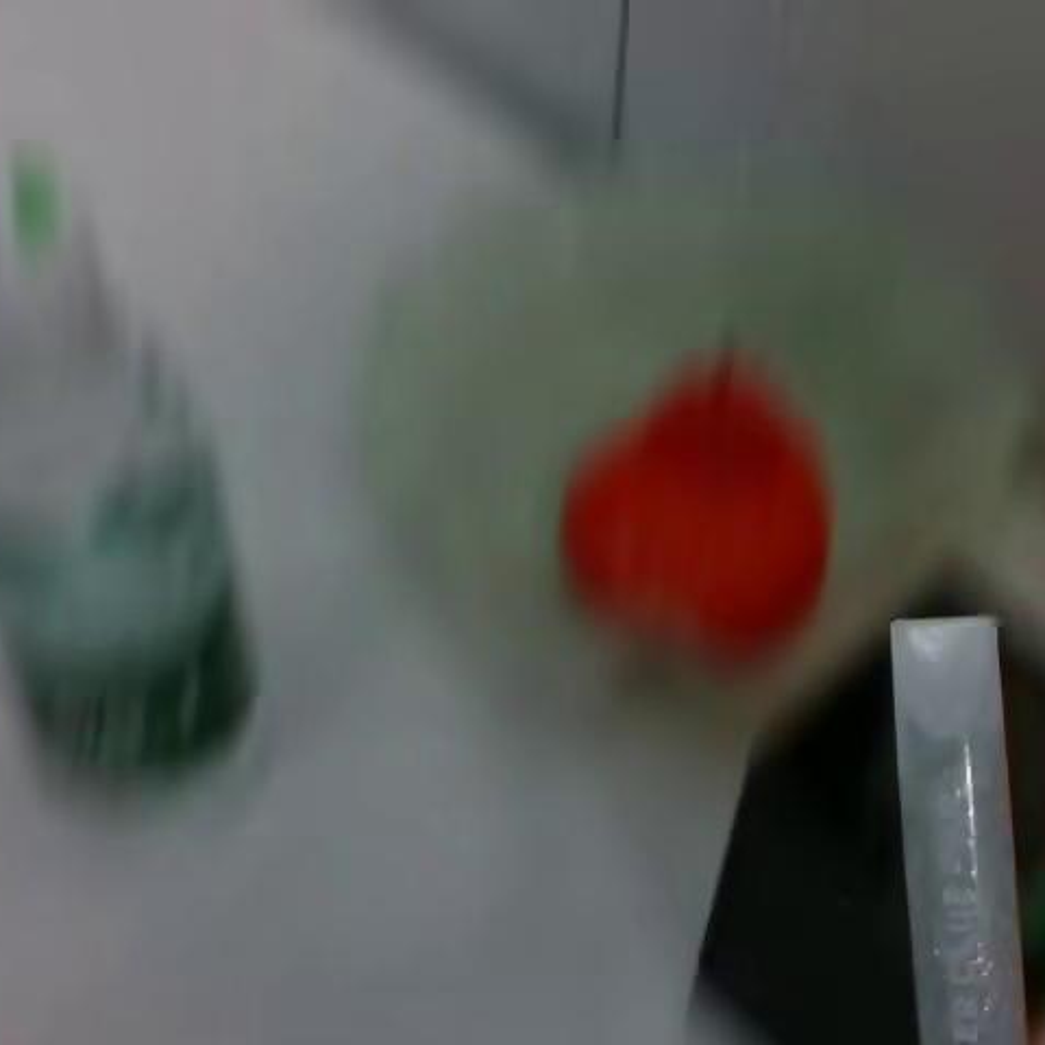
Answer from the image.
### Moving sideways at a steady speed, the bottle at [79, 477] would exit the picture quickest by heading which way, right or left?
left

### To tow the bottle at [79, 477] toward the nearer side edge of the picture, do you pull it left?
yes

